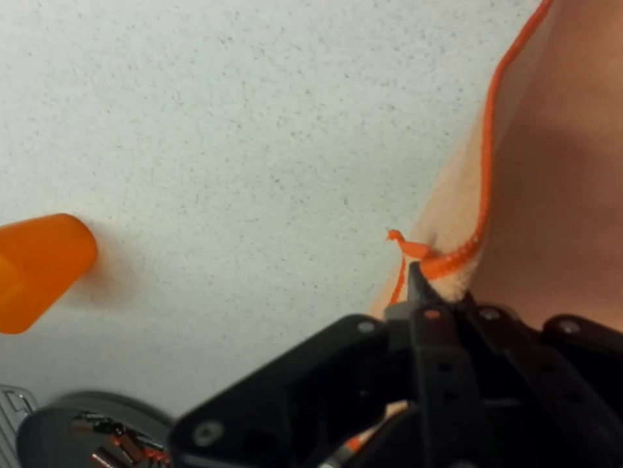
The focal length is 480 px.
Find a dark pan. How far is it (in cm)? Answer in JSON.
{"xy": [85, 429], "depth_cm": 50.4}
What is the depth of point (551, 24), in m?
0.24
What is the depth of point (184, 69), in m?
0.31
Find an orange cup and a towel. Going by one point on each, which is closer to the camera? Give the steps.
Orange cup: pixel (20, 270), depth ~ 33.2 cm
Towel: pixel (579, 182), depth ~ 27.1 cm
Compare the depths: 27.1 < 33.2
Closer: towel
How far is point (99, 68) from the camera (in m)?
0.33
